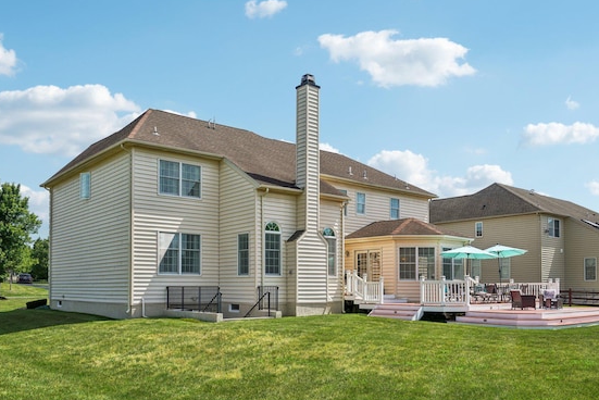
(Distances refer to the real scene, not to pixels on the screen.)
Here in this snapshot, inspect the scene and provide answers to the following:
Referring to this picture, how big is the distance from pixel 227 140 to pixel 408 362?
15.2 metres

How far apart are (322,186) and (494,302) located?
8.22m

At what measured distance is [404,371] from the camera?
452 inches

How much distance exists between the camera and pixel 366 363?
12201 millimetres

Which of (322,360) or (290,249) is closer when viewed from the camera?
(322,360)

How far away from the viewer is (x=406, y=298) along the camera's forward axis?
80.4ft

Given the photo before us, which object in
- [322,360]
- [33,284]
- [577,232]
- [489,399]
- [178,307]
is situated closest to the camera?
[489,399]

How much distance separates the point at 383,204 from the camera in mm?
29526

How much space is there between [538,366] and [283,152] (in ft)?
58.5

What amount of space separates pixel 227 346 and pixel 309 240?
25.2 ft

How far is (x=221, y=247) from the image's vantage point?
73.5ft

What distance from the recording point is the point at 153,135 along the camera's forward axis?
851 inches

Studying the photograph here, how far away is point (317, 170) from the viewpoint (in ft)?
71.6

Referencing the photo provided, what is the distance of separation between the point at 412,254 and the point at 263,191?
7412 millimetres

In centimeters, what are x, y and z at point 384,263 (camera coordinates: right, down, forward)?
(355, 266, 2502)

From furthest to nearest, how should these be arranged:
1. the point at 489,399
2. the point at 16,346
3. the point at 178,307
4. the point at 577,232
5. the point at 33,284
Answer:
1. the point at 33,284
2. the point at 577,232
3. the point at 178,307
4. the point at 16,346
5. the point at 489,399

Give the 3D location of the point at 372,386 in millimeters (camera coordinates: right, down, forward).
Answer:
(1298, 3320, 10685)

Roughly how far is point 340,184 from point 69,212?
12198 millimetres

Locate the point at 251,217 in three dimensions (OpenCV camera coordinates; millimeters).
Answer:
(-1665, 624, 20869)

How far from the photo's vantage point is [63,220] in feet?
89.0

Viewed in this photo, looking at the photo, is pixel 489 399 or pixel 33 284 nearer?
pixel 489 399

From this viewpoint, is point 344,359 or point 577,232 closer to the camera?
point 344,359

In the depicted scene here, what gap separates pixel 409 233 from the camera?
2435cm
